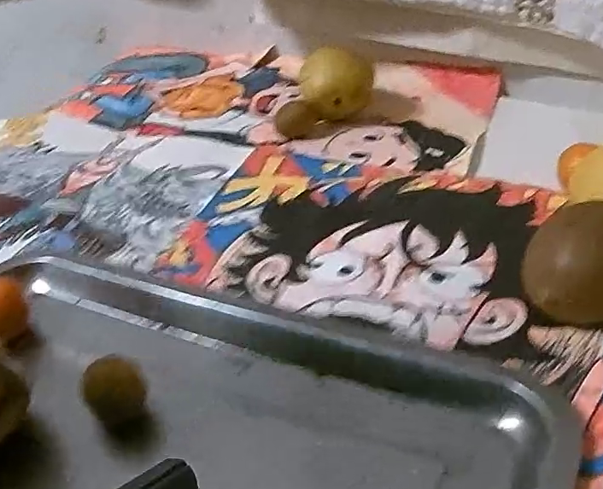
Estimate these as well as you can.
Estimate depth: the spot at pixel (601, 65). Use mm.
Around 445 mm.
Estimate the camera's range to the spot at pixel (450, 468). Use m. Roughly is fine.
Around 0.22 m.
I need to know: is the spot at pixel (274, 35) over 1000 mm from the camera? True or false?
False.
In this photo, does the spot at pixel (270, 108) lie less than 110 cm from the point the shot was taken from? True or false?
True.
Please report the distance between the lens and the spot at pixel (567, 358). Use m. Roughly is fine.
Around 0.26 m.
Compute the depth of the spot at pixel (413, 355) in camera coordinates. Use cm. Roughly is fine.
Around 25 cm.
